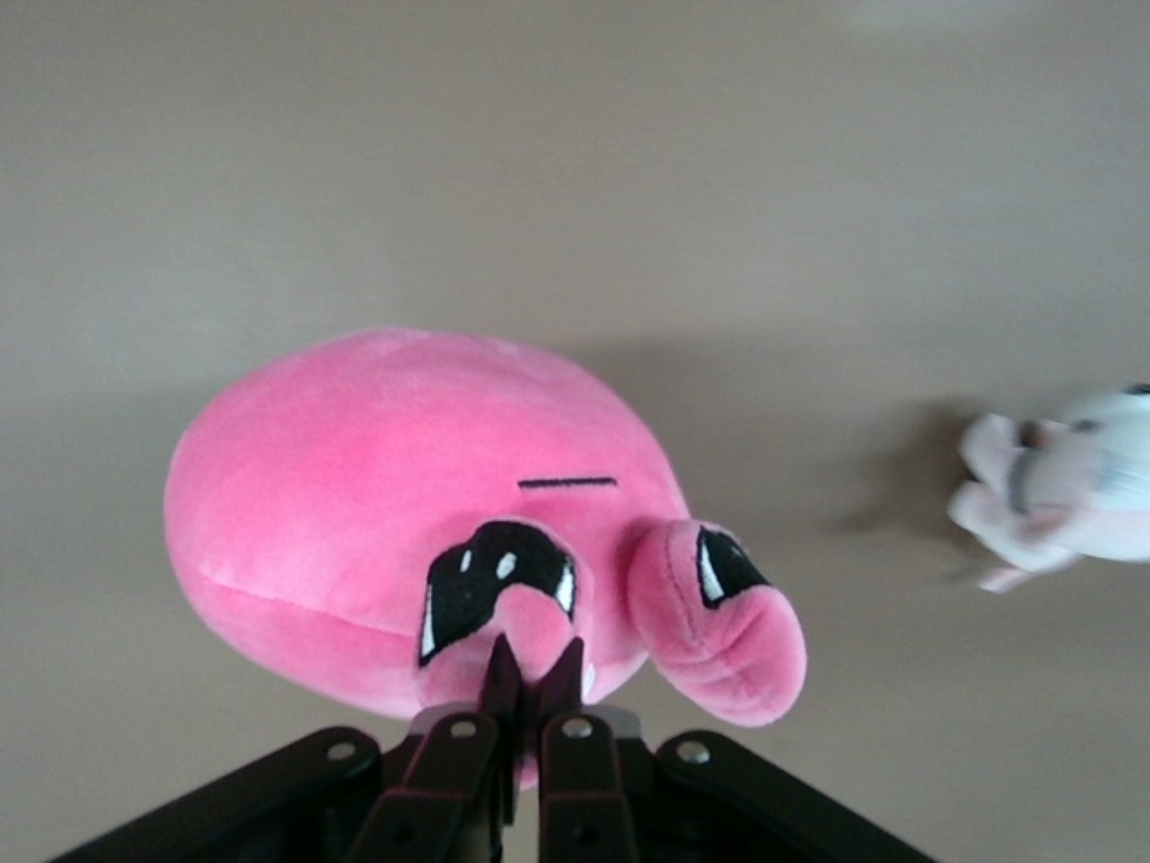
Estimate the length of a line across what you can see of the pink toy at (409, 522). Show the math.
Real size ≈ 16.2 cm
Endpoints: (165, 518), (720, 529)
Size in pixels = √((720 - 165)² + (529 - 518)²) = 555 px
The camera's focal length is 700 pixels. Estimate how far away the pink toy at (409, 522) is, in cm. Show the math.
Depth = focal length · real size / size in pixels = 700 · 16.2 / 555 = 20.4 cm
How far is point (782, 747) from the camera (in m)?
0.598
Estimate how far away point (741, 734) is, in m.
0.591
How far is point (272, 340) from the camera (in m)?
0.501
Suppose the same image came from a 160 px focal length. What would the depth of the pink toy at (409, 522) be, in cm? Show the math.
Depth = focal length · real size / size in pixels = 160 · 16.2 / 555 = 4.7 cm
